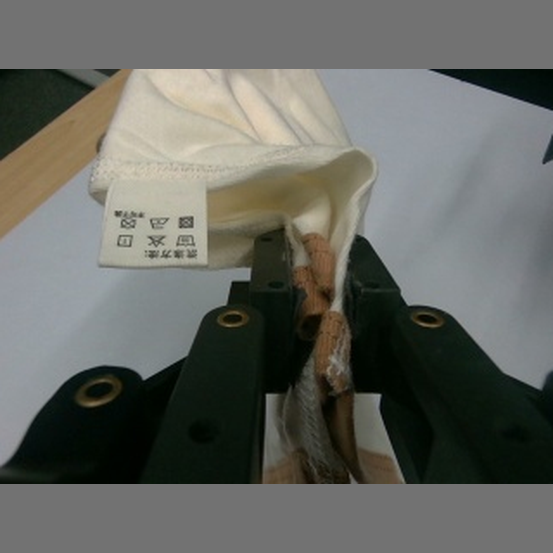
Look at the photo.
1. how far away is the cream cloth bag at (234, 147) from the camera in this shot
10.1cm
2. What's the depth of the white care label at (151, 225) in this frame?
9.2cm
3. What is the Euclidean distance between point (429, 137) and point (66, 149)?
35.4cm
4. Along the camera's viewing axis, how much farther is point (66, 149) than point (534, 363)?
11.4cm
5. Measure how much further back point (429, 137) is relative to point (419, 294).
7.3cm
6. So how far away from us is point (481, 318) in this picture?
27.3cm
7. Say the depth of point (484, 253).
29.8cm
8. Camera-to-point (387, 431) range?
8.3cm
